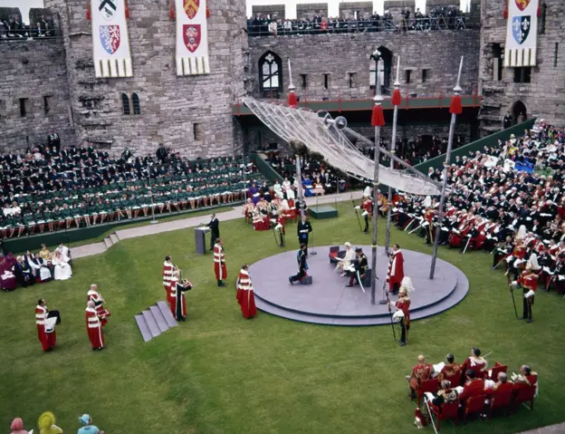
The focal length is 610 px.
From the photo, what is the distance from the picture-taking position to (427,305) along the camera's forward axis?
18.6 metres

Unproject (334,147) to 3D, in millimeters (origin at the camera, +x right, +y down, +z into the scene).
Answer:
(1691, -2265, 19837)

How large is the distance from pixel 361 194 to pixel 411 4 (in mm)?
15448

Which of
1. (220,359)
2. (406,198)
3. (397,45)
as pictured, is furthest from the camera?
(397,45)

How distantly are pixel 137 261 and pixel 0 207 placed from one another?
8.58 meters

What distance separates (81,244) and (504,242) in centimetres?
1881

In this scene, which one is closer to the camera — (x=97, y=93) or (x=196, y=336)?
(x=196, y=336)

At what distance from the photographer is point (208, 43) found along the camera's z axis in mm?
36315

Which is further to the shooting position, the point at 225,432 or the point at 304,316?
the point at 304,316

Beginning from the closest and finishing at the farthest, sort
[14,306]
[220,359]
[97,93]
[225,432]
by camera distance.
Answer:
[225,432], [220,359], [14,306], [97,93]

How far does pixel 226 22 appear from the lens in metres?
36.7

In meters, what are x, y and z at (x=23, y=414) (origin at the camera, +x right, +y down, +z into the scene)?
(-6.35, 4.83, 14.90)

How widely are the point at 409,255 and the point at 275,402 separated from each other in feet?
34.8

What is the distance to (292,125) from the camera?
2046cm

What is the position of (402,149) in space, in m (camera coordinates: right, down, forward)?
(7.60, -4.25, 38.72)

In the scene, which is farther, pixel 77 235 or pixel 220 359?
pixel 77 235

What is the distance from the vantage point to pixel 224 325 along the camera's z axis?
18.6m

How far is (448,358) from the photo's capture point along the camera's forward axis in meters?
13.3

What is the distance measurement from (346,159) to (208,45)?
64.5ft

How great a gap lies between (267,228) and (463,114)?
59.5 feet

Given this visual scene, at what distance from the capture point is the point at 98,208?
30.0 m

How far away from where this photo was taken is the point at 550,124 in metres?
33.7

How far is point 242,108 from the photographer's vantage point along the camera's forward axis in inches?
1499
